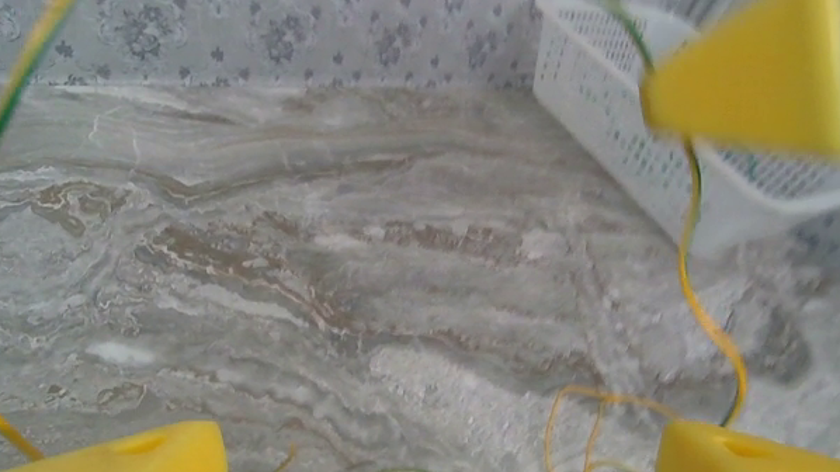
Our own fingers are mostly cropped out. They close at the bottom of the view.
(1) How far forward until the jaws are level with the white basket at x=757, y=195 (inches)?
Solution: 13.1 in
(2) From the jaws, how far left or right is the white basket at x=757, y=195 (inches)?
Solution: right: 9.7 in
